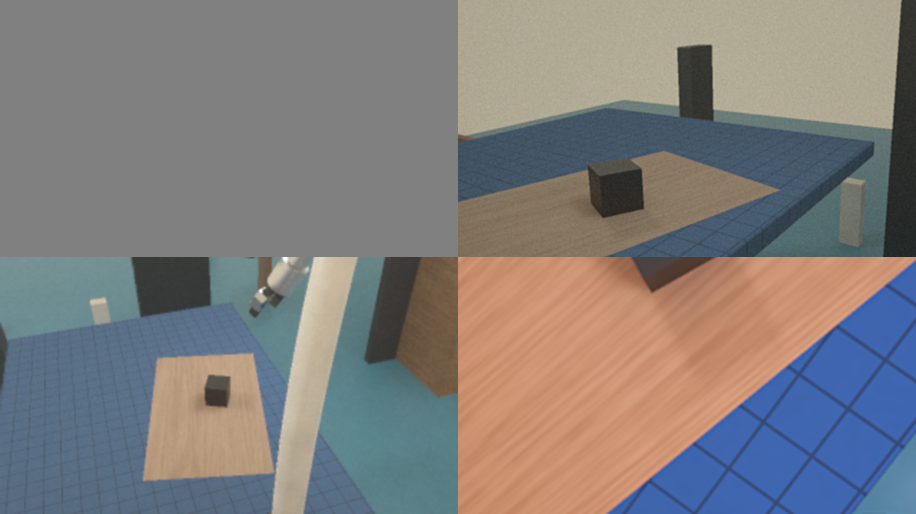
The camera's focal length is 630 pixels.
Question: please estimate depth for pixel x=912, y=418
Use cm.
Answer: 39.2 cm.

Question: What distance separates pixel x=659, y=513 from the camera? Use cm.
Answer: 39.6 cm.

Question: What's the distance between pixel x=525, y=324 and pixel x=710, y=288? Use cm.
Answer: 12.0 cm.

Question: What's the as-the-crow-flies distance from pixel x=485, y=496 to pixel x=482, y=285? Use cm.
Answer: 13.8 cm.

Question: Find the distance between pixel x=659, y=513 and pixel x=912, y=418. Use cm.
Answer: 16.5 cm.

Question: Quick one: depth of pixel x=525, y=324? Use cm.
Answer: 39.7 cm.

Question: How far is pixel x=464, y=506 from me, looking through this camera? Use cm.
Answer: 39.9 cm.

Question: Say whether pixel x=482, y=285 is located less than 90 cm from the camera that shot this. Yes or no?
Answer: Yes.

